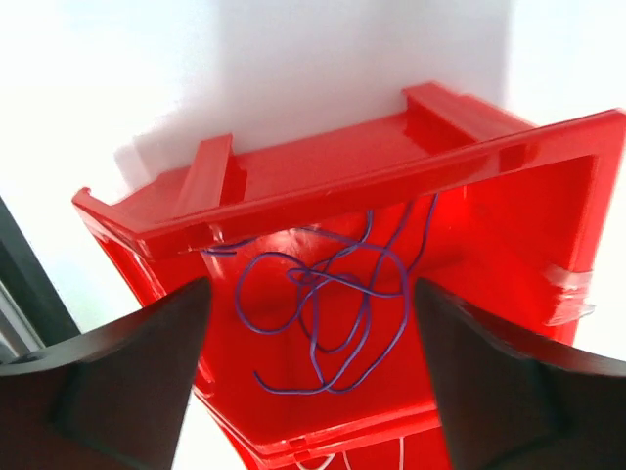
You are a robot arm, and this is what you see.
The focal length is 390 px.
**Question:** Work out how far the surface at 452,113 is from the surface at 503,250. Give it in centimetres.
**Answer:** Somewhere around 7.4 centimetres.

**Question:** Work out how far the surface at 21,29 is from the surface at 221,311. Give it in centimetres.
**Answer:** Somewhere around 14.7 centimetres.

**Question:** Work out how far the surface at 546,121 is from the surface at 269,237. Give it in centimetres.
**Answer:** Somewhere around 14.8 centimetres.

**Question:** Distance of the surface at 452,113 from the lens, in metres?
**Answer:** It's about 0.134 metres away.

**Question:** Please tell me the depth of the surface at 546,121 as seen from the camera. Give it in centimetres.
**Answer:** Depth: 18.6 centimetres.

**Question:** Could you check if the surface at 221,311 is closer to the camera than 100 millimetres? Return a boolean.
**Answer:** false

